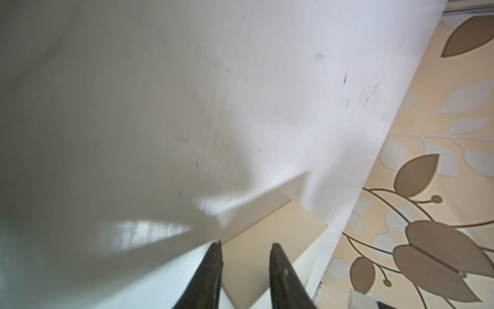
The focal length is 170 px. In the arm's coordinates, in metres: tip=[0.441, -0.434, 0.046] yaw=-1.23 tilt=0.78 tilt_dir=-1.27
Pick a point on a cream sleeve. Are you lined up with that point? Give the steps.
Cream sleeve: pixel (254, 262)
Where the gripper would land, going straight down: (226, 230)
Offset right in the image ≈ 0.005 m
Offset up in the image ≈ -0.015 m
Image right, in the arm's axes = (cos(yaw), sin(yaw)) = (cos(-1.23), sin(-1.23)) = (0.334, -0.942)
Image up, in the arm's axes = (-sin(yaw), cos(yaw)) = (0.942, 0.334)
Move = offset right · image right + offset up · image up = 0.005 · (0.334, -0.942) + (-0.015) · (0.942, 0.334) = (-0.012, -0.010) m
Goal = tip + move = (0.441, -0.434) + (-0.012, -0.010) = (0.429, -0.444) m
Distance to move = √((-0.012)² + (-0.010)²) = 0.016 m
Lined up (within 0.02 m)? 0.016 < 0.02, so yes
